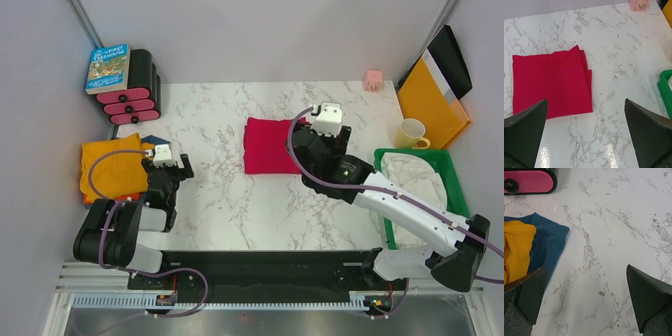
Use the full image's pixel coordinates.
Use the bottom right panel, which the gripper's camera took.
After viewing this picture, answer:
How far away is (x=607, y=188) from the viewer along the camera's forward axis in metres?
0.360

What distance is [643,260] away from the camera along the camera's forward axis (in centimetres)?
24.9

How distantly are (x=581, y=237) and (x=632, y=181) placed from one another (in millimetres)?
241

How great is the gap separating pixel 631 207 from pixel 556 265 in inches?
8.70

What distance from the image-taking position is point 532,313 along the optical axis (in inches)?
4.33

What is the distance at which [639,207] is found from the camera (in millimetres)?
324

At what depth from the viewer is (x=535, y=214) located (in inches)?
11.08

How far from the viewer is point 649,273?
235 millimetres

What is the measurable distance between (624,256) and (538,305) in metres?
0.173

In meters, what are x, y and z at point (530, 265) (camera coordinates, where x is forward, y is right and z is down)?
(0.220, -0.091, 0.022)

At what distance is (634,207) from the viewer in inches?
12.80

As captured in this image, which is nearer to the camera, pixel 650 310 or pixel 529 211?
pixel 650 310

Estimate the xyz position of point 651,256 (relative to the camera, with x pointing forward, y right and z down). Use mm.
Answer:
(254, 117, 8)

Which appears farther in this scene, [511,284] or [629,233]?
[629,233]

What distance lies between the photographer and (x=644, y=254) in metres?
0.256

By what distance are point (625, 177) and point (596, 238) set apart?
23.6cm

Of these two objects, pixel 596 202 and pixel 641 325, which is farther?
pixel 596 202

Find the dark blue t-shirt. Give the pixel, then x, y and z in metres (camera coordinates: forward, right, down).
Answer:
[549, 239], at (0.243, -0.067, -0.021)
